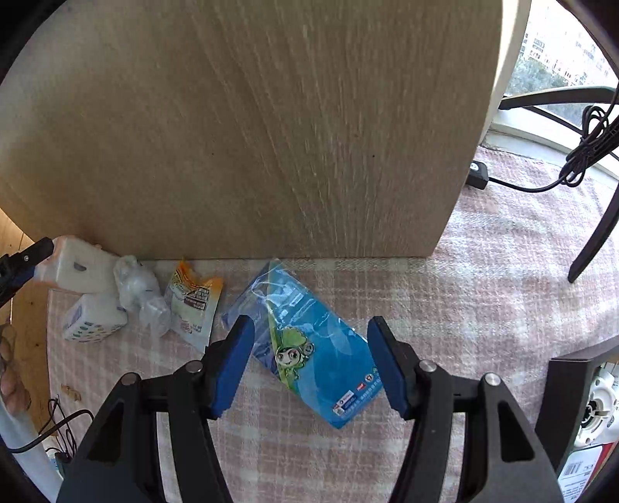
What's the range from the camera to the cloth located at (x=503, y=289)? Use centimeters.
12.5 cm.
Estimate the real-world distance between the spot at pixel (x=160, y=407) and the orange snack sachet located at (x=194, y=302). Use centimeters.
10.3 cm.
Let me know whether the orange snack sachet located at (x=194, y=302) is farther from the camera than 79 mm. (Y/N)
Y.
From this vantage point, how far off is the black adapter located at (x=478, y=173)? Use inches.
5.6 in.
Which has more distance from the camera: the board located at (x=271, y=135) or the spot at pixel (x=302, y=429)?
The spot at pixel (x=302, y=429).
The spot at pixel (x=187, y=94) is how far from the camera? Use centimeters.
6.9 cm.
